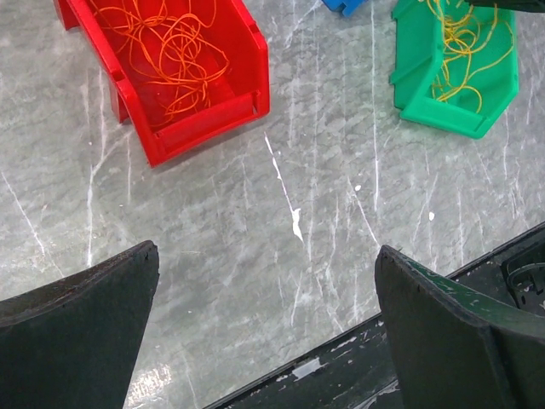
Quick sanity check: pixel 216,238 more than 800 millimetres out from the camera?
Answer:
nope
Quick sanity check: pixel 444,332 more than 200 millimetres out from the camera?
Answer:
nope
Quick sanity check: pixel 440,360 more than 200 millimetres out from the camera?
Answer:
nope
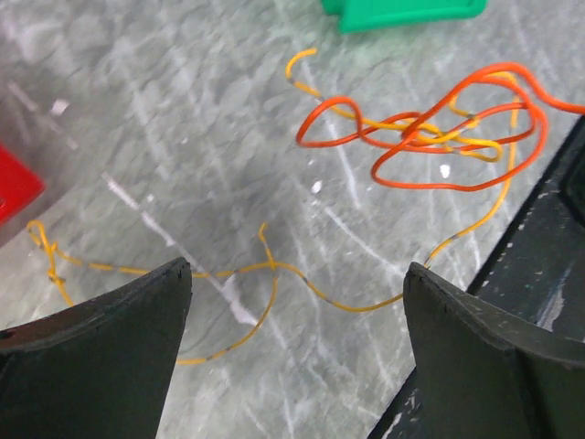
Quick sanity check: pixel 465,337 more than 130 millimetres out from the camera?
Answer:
nope
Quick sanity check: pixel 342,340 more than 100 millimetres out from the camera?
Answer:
yep
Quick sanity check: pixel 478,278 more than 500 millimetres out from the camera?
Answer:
nope
